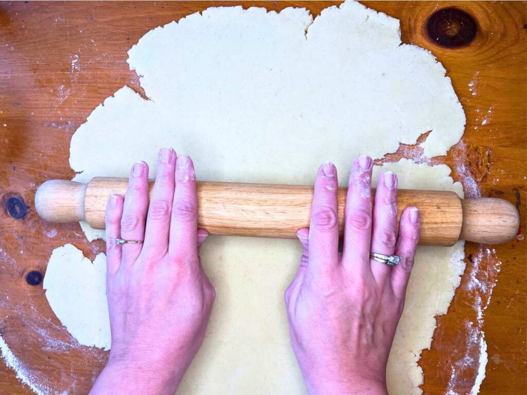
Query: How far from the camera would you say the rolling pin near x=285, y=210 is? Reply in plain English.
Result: Looks like 424 mm.
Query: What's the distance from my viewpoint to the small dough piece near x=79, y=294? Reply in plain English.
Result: Approximately 485 mm.
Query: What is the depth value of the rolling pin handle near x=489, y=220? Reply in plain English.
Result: That's 428 mm.
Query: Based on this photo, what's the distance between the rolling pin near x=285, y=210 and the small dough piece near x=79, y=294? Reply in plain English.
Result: Roughly 217 mm in a straight line.
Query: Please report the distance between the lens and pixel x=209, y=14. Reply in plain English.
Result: Close to 489 mm.
